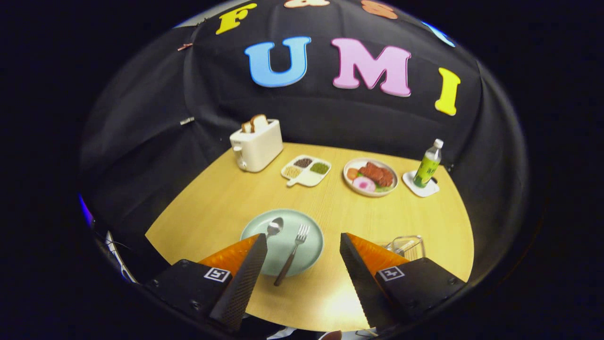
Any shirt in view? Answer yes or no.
no

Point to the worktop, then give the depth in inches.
x=226, y=198, 18.7 in

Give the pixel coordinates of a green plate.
x=309, y=236

